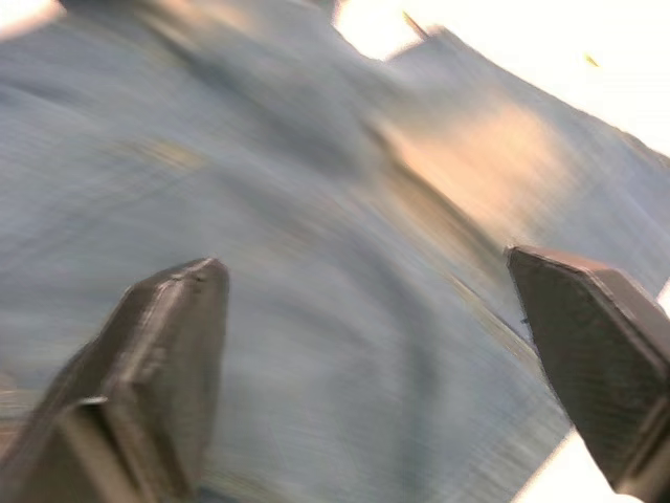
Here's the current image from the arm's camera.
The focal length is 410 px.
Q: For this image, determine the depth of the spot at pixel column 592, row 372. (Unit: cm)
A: approximately 7.0cm
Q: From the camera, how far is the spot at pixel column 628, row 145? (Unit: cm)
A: approximately 25.6cm
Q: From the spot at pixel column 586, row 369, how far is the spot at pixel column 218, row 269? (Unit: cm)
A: approximately 7.8cm
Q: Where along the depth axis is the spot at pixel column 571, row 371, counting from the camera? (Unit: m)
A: approximately 0.076m
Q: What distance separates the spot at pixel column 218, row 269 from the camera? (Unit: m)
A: approximately 0.096m
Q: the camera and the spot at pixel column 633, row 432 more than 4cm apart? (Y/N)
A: Y
